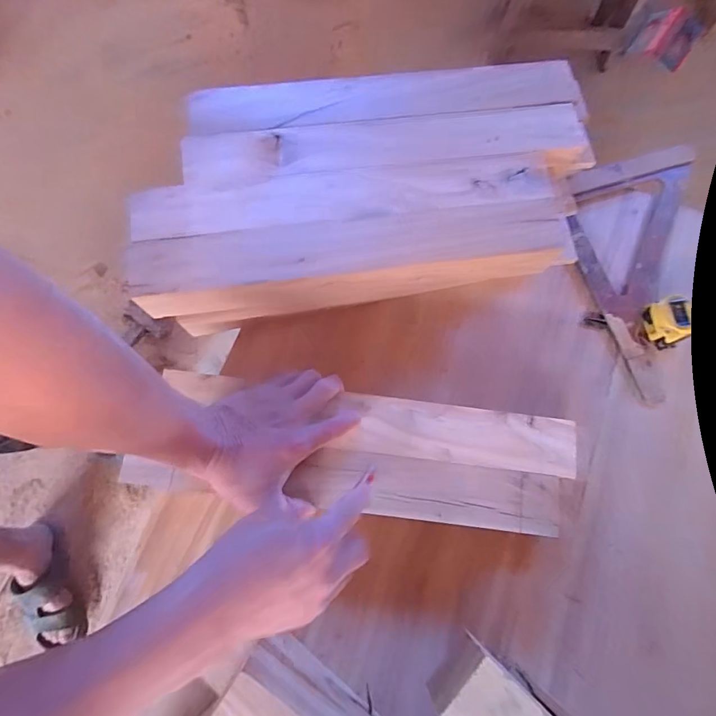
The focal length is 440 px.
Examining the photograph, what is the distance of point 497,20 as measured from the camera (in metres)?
1.294

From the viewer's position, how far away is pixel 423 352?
1.770 feet

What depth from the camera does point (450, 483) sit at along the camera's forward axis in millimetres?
445

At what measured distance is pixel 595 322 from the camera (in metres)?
0.552

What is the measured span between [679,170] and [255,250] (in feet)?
1.939

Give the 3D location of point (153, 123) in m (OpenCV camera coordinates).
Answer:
(-0.645, -0.737, 1.395)

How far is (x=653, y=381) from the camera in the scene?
53.3 centimetres

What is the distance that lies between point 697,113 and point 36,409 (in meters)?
1.828

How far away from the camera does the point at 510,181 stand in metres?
0.473

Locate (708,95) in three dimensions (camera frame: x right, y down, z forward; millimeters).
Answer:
(1059, -791, 1337)

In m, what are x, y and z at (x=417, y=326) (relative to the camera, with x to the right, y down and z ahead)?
(0.074, -0.039, 0.545)

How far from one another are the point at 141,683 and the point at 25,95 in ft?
5.849

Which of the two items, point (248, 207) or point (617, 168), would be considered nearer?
point (248, 207)

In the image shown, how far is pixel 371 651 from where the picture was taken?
0.457m

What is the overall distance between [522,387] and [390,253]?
0.233 meters

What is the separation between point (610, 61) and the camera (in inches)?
53.40

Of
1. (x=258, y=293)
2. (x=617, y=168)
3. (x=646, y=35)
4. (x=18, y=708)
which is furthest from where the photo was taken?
(x=646, y=35)

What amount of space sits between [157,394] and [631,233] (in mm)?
607

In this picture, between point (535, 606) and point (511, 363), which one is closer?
point (535, 606)

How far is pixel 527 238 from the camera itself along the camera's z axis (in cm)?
45.6

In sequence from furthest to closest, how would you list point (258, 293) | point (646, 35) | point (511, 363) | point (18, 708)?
1. point (646, 35)
2. point (511, 363)
3. point (258, 293)
4. point (18, 708)

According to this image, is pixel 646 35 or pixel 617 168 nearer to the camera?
pixel 617 168

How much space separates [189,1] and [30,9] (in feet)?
1.833
